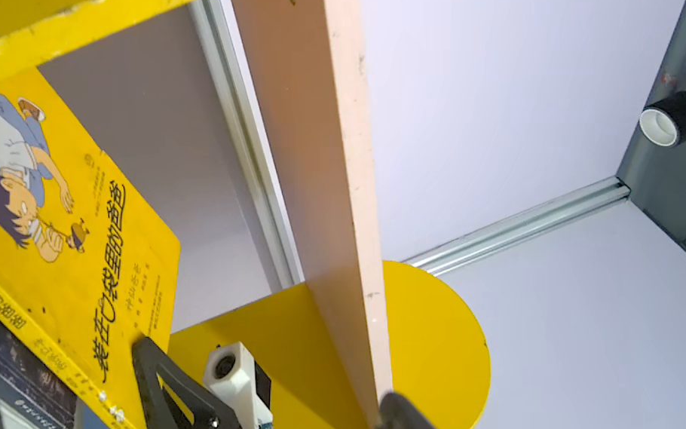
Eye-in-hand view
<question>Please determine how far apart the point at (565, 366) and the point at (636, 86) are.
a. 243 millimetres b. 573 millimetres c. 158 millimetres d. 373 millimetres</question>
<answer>d</answer>
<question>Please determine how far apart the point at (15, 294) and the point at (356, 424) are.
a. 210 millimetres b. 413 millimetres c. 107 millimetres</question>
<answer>b</answer>
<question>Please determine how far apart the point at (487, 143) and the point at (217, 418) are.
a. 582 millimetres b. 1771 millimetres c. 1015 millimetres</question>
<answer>a</answer>
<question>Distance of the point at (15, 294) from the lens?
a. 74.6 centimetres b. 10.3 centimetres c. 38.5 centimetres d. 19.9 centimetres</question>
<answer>d</answer>
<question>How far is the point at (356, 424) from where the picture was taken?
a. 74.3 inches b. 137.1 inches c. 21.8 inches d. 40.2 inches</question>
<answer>c</answer>
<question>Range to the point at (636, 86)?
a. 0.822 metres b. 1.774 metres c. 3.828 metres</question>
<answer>a</answer>
